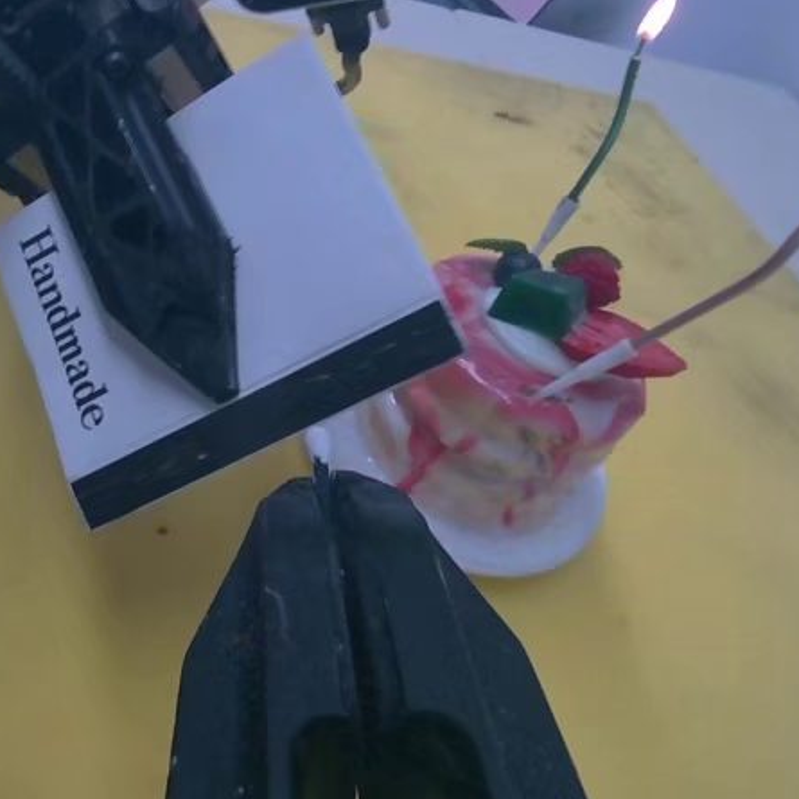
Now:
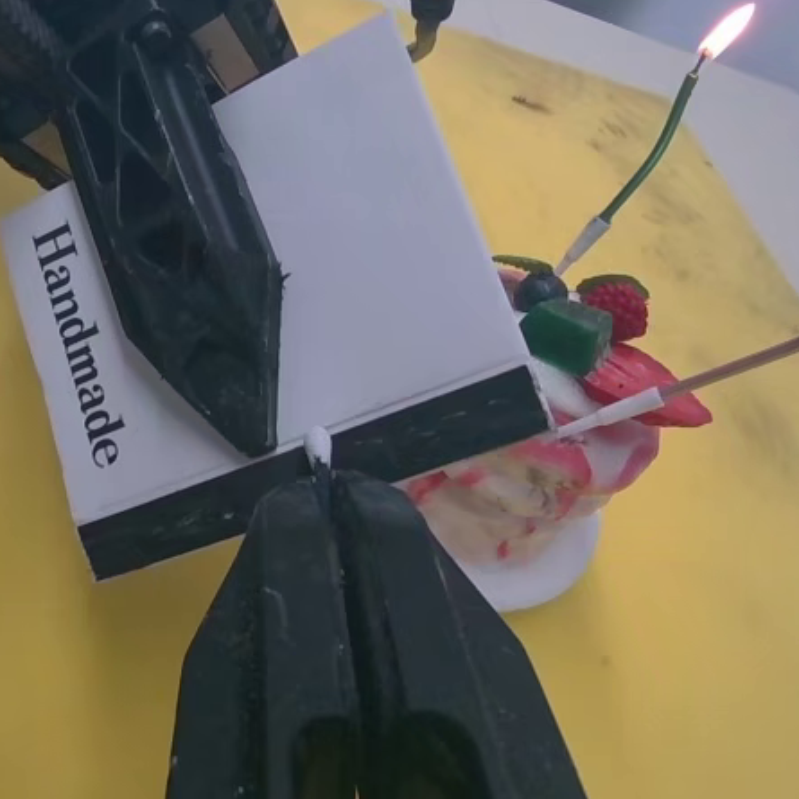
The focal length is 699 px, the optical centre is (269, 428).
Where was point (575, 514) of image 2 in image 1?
[571, 472]
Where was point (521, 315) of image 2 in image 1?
[497, 290]
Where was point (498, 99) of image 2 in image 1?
[480, 116]
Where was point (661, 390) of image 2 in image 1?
[632, 342]
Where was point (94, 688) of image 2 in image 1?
[125, 663]
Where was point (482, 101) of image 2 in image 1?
[464, 118]
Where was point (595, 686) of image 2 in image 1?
[614, 648]
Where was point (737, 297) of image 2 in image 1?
[732, 279]
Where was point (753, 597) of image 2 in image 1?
[771, 558]
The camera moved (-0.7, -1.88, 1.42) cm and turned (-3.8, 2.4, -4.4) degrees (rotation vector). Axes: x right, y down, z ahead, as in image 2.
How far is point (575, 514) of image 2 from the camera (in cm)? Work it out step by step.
Same point in image 1: (571, 472)
Lens distortion: small
Corrected for the turn = (571, 472) rotated by (3.8, -2.4, 4.4) degrees = (534, 447)
Parallax in y = 447 − 514 = -67 px
Pixels from centre = 447 − 428 = 19 px
Depth = (focal length × move down − pixels from centre × move ahead) ÷ parallax = (699 × (-1.88) − 19 × 1.42) ÷ (-67) = (-1314.12 − 26.98) ÷ (-67) = -1341.1 ÷ (-67) = 20.0 cm
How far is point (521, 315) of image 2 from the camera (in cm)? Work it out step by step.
Same point in image 1: (497, 290)
Lens distortion: small
Corrected for the turn = (497, 290) rotated by (3.8, -2.4, 4.4) degrees = (480, 260)
Parallax in y = 260 − 315 = -55 px
Pixels from centre = 260 − 428 = -168 px
Depth = (focal length × move down − pixels from centre × move ahead) ÷ parallax = (699 × (-1.88) − (-168) × 1.42) ÷ (-55) = (-1314.12 − (-238.56)) ÷ (-55) = -1075.56 ÷ (-55) = 19.6 cm
